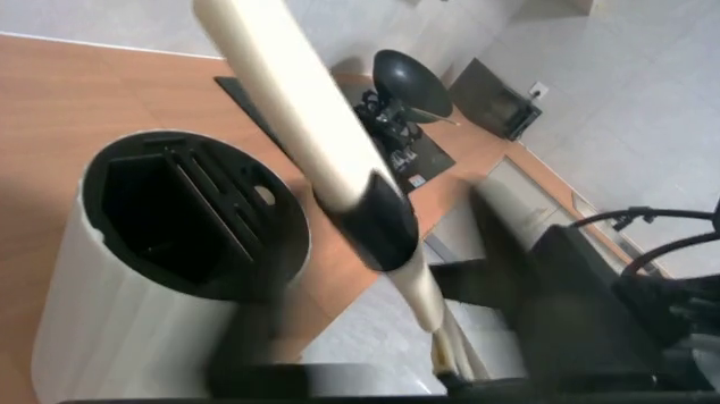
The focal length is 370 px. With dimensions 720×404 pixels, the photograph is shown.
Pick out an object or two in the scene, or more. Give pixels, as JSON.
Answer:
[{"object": "black slotted insert", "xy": [177, 213]}]

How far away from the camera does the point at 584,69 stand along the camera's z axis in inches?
63.80

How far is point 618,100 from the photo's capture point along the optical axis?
5.192 feet

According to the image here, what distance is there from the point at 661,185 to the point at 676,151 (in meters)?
0.149

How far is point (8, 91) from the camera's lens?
43.7 centimetres

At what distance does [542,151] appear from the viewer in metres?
1.779

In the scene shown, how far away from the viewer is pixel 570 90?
1.664 meters

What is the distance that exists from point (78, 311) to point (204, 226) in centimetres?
7.5

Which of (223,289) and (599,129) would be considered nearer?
(223,289)

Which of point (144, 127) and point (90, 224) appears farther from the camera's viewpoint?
point (144, 127)

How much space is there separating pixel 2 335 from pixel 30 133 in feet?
0.816

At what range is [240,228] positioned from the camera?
22.7 centimetres

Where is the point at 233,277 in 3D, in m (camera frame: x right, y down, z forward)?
(-0.069, 0.041, 0.200)

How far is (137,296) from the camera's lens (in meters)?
0.170

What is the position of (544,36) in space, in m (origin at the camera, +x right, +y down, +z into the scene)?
(0.838, -0.751, 1.673)

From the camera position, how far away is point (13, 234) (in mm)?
325

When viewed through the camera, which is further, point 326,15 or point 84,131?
point 326,15

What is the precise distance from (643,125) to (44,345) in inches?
77.81
